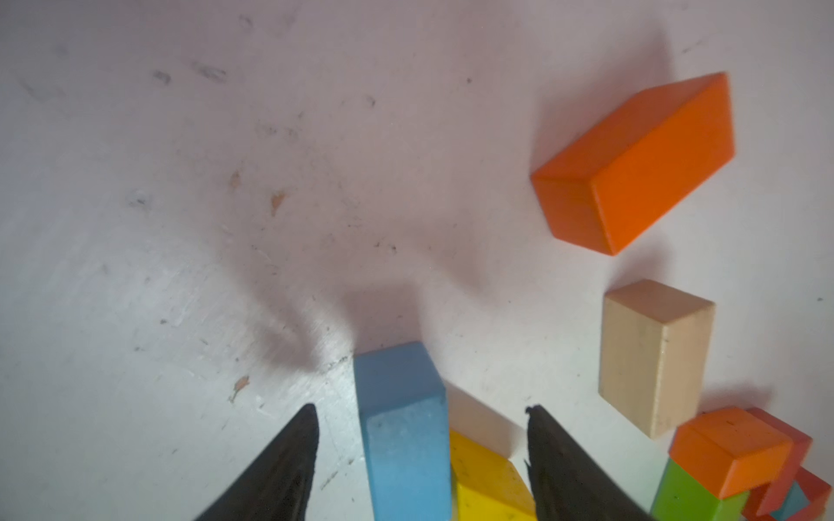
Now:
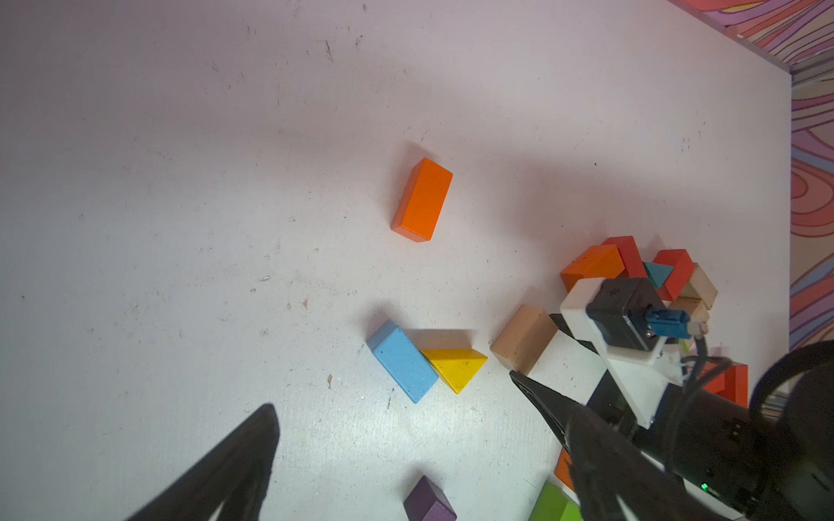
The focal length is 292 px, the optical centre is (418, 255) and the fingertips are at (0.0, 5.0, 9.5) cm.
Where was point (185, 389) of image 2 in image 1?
out of view
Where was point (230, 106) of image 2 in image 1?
out of view
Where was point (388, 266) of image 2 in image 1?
[480, 243]
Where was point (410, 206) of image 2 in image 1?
[622, 163]
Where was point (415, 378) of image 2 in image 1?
[410, 497]
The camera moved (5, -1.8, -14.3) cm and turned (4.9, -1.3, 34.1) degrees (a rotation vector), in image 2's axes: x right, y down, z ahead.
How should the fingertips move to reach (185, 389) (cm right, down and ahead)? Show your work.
In image 1: out of view, so can't triangulate
Depth by eye ~ 20.7 cm
Right of the camera ~ -16.6 cm
Down from the camera ~ 8.9 cm
From the fingertips = (right, down, depth) - fingertips = (-16.6, 8.9, 20.7) - (0.0, 5.0, 9.5) = (-16.6, 3.9, 11.2) cm
Between the fingers? no
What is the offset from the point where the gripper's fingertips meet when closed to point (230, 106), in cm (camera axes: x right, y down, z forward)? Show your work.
In image 1: out of view, so can't triangulate
Depth by eye ~ 21.9 cm
Right of the camera ~ -14.1 cm
Down from the camera ~ -10.5 cm
From the fingertips = (right, down, depth) - fingertips = (-14.1, -10.5, 21.9) - (0.0, 5.0, 9.5) = (-14.1, -15.5, 12.4) cm
Between the fingers? no
